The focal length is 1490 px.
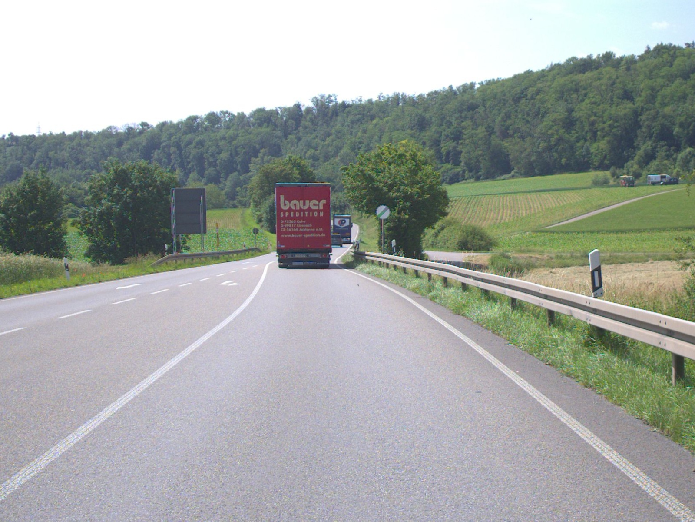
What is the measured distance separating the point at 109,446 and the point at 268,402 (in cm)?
294

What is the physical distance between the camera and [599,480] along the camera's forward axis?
9.31m

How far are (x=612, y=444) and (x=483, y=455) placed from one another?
1.12m

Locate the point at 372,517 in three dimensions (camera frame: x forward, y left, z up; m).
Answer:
(8.03, -0.13, -1.38)

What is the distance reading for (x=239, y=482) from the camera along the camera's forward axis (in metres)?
9.25

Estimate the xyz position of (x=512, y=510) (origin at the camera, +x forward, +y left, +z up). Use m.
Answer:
(8.23, -0.91, -1.37)

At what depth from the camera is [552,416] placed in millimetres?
12563

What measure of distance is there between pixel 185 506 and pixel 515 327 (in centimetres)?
1453

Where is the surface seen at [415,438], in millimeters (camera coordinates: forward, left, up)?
(11162, -511, -1320)

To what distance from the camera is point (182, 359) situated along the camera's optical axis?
58.5 ft

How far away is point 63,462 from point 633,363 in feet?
24.0

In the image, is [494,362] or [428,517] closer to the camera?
[428,517]

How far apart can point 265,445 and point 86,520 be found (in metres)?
2.79

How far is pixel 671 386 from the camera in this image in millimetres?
13283

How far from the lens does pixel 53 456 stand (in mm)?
10233

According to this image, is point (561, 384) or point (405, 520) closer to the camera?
point (405, 520)

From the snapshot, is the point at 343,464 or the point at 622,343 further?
the point at 622,343

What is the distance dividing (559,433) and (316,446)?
79.6 inches

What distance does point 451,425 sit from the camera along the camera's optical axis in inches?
466

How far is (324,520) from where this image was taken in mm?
7929

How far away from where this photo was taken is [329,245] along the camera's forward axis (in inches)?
2687

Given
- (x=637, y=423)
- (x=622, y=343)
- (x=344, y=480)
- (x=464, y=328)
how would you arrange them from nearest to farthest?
1. (x=344, y=480)
2. (x=637, y=423)
3. (x=622, y=343)
4. (x=464, y=328)

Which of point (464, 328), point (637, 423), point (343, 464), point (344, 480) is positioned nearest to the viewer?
point (344, 480)
